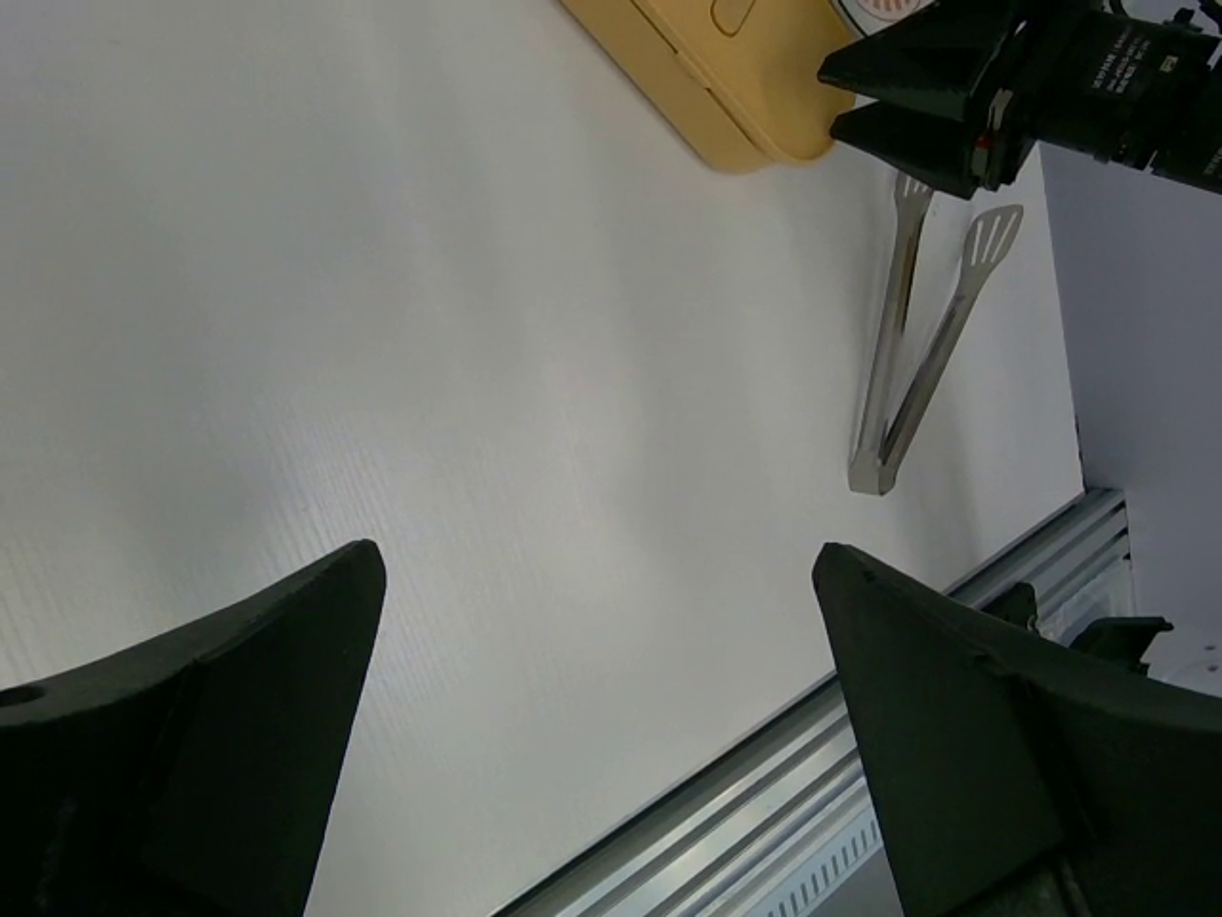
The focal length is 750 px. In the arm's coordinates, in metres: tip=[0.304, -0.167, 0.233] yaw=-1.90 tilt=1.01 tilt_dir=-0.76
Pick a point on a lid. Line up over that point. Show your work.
Lid: at (757, 52)
Spot straight below the gripper: (330, 507)
Offset right in the image ~ 0.205 m
Offset up in the image ~ 0.248 m
Image right, in the arm's axes = (cos(yaw), sin(yaw)) = (cos(-1.90), sin(-1.90)) = (-0.323, -0.946)
Image up, in the arm's axes = (-sin(yaw), cos(yaw)) = (0.946, -0.323)
Move = offset right * image right + offset up * image up = 0.205 * (-0.323, -0.946) + 0.248 * (0.946, -0.323) = (0.168, -0.274) m
Target = tip + move = (0.304, -0.167) + (0.168, -0.274) = (0.472, -0.441) m
Distance to move = sqrt(0.168**2 + (-0.274)**2) = 0.321 m
Already lined up (within 0.02 m)? 0.321 >= 0.02, so no
